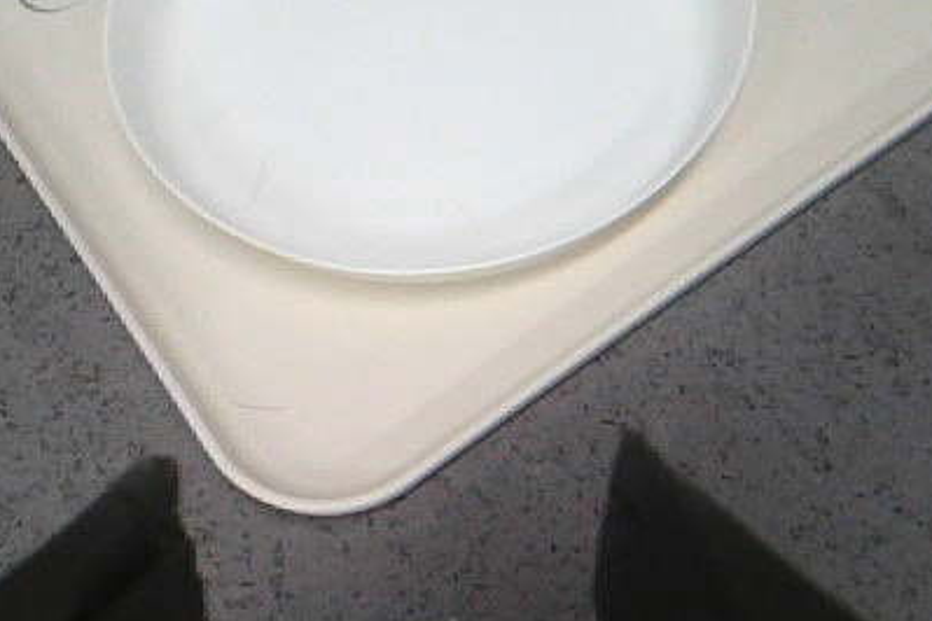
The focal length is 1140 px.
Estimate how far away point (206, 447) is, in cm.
27.1
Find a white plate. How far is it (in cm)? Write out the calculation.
Position in the image: (430, 24)
Opposite edges: (108, 25), (750, 25)
Size in the image = 750 - 108 = 642 px
Actual size ≈ 18.1 cm
Depth = focal length · actual size / size in the image = 1140 · 18.1 / 642 = 32.1 cm
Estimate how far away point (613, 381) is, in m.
0.282
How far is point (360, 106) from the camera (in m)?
0.328
